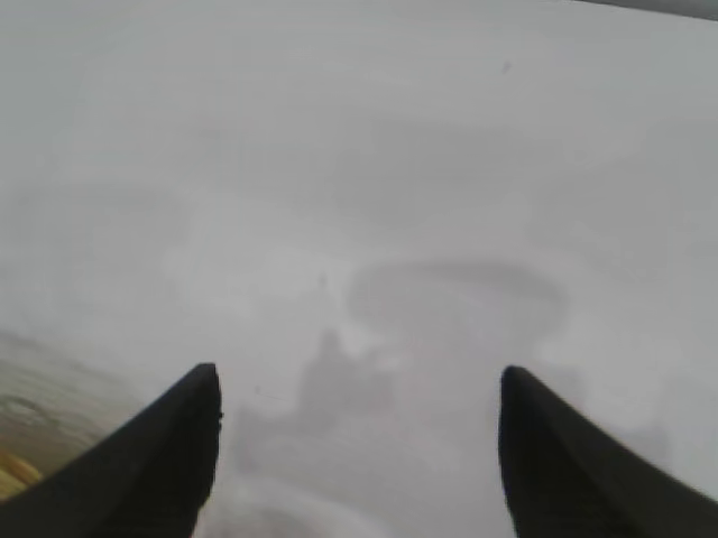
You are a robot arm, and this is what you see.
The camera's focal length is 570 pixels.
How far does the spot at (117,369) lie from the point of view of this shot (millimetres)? 242 millimetres
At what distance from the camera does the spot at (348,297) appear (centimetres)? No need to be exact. 23 centimetres
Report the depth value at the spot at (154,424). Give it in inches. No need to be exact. 4 inches
